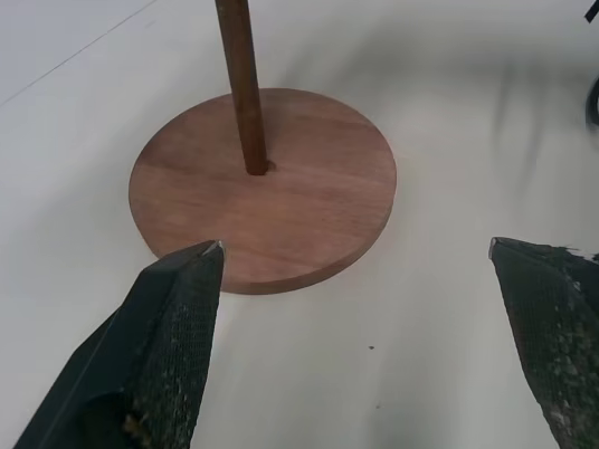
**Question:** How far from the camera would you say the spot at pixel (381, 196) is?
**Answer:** That's 8.4 inches.

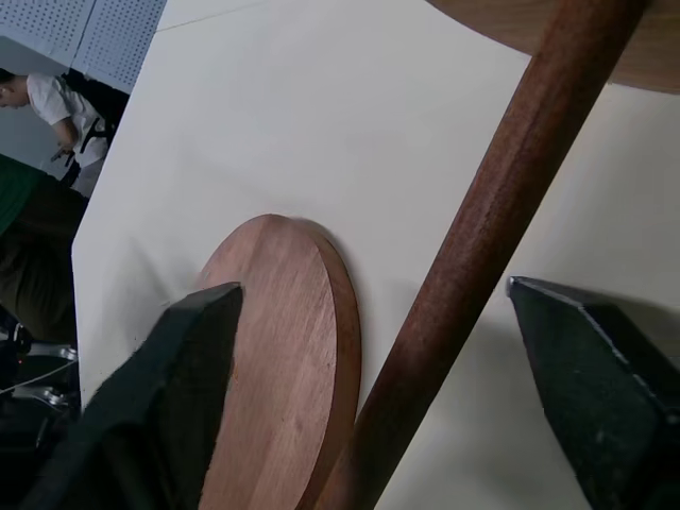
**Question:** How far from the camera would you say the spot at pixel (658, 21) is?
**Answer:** That's 2.8 inches.

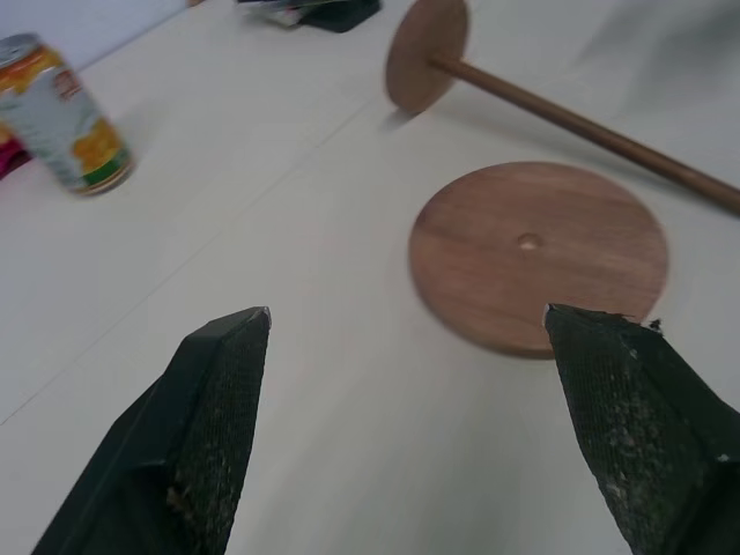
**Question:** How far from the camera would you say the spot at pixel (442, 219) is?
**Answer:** That's 10.6 inches.

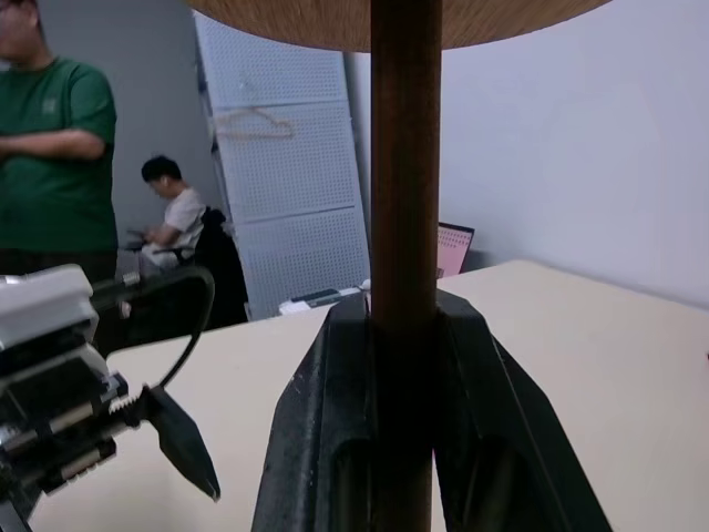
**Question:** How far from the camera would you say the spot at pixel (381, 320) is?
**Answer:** That's 3.0 inches.

